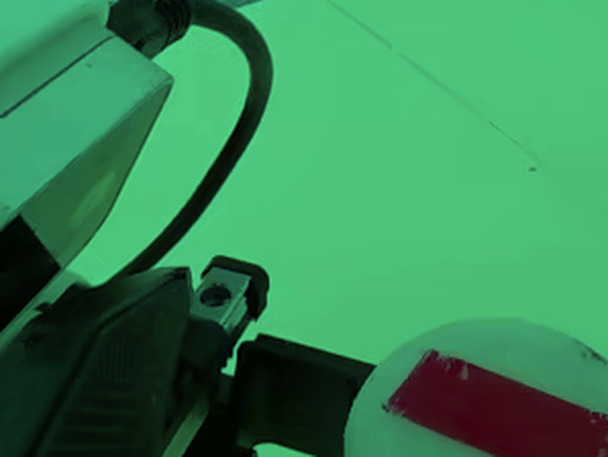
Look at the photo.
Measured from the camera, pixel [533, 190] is 41 centimeters away.
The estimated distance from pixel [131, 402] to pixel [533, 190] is 36 centimeters.
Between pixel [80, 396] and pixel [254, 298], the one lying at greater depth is pixel [254, 298].
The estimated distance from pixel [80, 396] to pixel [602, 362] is 6 centimeters.
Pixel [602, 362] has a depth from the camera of 10 centimeters.
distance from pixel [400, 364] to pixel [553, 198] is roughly 33 centimeters
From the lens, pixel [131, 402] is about 8 centimeters away.
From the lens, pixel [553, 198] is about 40 centimeters away.
